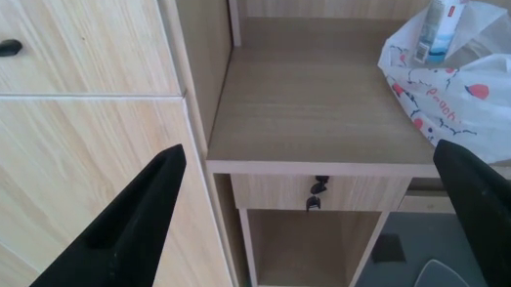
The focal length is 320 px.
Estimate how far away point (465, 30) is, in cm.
55.5
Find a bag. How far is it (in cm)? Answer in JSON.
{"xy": [483, 83], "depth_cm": 42.2}
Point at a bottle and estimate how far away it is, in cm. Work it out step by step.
Position in the image: (446, 20)
Opposite edges: (425, 17), (456, 29)
Size in pixels = √((456 − 425)² + (29 − 17)²) = 33 px
Actual size ≈ 5.0 cm
Distance = focal length × actual size ÷ size in pixels = 320 × 5.0 ÷ 33 = 48.5 cm
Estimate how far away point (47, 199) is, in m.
0.535
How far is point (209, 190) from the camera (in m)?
0.517
